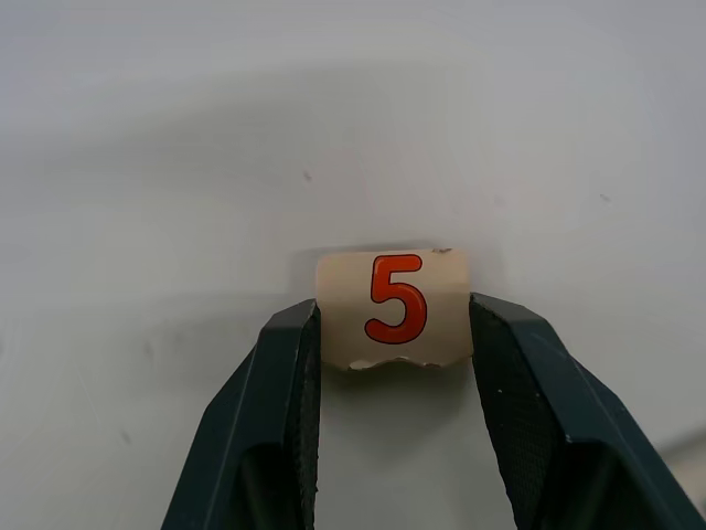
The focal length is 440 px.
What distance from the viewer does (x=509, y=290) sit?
111 millimetres

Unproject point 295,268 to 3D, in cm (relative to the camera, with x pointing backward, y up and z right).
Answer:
(-11.3, -0.2, -1.5)

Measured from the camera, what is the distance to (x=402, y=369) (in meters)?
0.101

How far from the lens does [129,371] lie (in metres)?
0.102

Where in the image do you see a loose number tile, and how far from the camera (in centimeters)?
[397, 299], 9.6 centimeters

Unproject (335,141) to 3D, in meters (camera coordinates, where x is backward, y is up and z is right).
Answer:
(-0.129, 0.036, -0.005)

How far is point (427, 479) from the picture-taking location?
90 millimetres

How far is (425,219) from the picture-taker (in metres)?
0.119

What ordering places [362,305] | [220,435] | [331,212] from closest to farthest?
[220,435], [362,305], [331,212]

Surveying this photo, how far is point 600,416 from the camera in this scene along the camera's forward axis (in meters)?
0.060

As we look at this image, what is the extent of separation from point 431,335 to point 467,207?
4.4cm

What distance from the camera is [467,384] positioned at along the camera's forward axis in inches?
3.94

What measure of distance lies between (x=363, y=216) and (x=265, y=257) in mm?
29

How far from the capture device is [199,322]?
4.21 inches

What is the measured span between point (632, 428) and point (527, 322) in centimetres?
2.2

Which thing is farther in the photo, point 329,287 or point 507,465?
point 329,287

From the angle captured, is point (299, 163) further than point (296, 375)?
Yes
